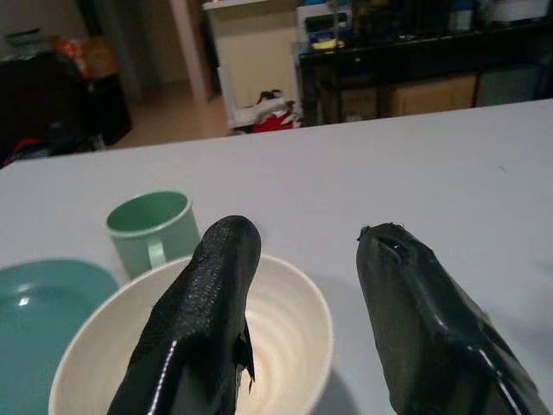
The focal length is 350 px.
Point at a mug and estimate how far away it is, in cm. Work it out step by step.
Position in the image: (162, 239)
Edge pixels: (115, 245), (192, 213)
Span in pixels = sqrt((192 - 115)^2 + (245 - 213)^2) = 83 px
Real span ≈ 7.4 cm
Depth = focal length * real span / span in pixels = 350 * 7.4 / 83 = 31.2 cm
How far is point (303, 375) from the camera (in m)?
0.21
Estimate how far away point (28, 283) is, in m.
0.34
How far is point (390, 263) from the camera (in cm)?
7.6
